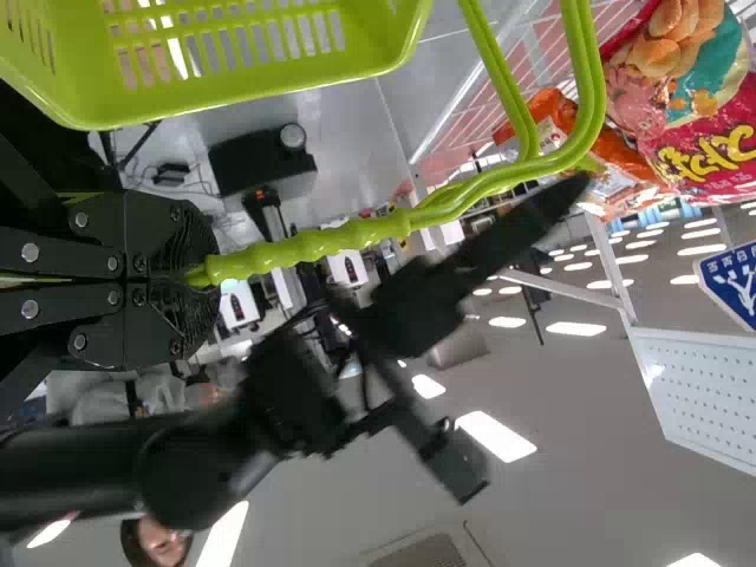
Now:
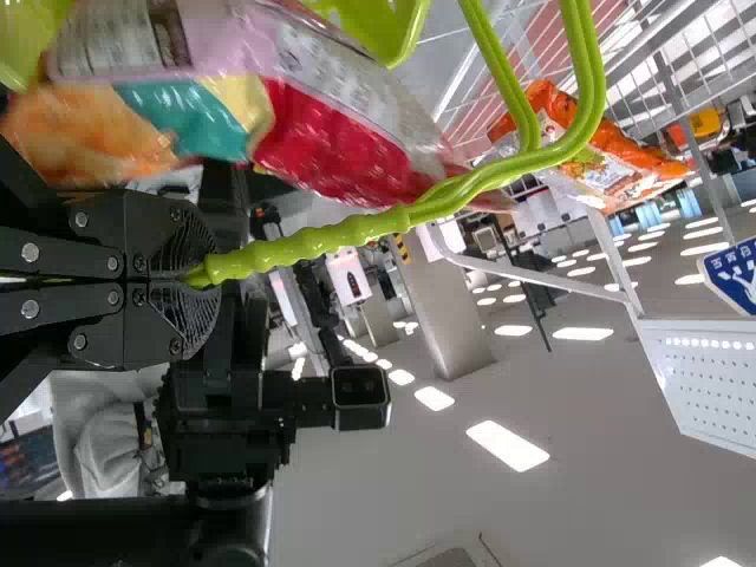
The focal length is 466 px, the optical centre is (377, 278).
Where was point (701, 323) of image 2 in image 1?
[692, 334]
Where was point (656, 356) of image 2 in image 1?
[645, 362]
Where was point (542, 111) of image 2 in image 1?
[548, 119]
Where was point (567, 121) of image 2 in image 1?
[570, 130]
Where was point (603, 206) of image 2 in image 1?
[603, 213]
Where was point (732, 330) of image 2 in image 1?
[723, 344]
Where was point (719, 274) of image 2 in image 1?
[715, 277]
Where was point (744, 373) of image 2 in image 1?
[731, 386]
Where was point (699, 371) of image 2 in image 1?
[688, 381]
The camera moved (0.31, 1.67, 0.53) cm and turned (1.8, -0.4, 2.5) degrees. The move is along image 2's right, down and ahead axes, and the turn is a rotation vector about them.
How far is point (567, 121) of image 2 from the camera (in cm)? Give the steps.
Match in image 1: (570, 130)
Lens distortion: small
With the camera's turn undone = (570, 130) rotated by (-1.8, 0.4, -2.5) degrees = (566, 137)
Parallax in y = 137 - 121 = 16 px
Pixels from centre = 137 - 278 = -141 px
Depth = (focal length × move down - pixels from centre × move ahead) / parallax = (466 × 1.67 - (-141) × 0.53) / 16 = (778.22 - (-74.73)) / 16 = 852.95 / 16 = 53.3 cm
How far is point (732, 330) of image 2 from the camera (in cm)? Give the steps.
Match in image 1: (723, 344)
Lens distortion: small
With the camera's turn undone = (723, 344) rotated by (-1.8, 0.4, -2.5) degrees = (733, 344)
Parallax in y = 344 - 330 = 14 px
Pixels from centre = 344 - 278 = 66 px
Depth = (focal length × move down - pixels from centre × move ahead) / parallax = (466 × 1.67 - 66 × 0.53) / 14 = (778.22 - 34.98) / 14 = 743.24 / 14 = 53.1 cm
